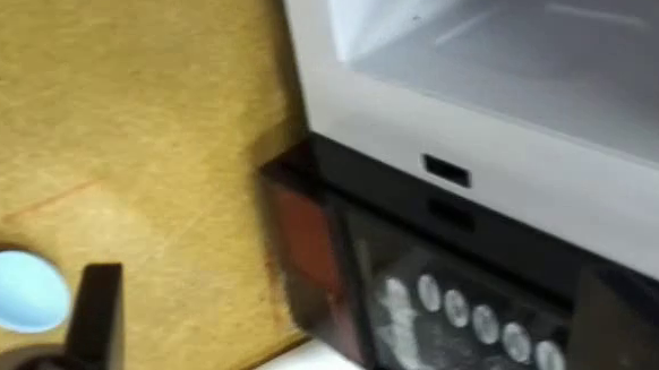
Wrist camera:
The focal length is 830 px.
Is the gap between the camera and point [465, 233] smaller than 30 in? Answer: yes
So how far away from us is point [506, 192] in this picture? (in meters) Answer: 0.307 m
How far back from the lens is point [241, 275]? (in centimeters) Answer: 41.7 cm
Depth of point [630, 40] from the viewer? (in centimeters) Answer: 32.6 cm
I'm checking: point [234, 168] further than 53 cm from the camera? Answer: no
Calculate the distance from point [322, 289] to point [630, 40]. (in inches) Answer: 6.5 in
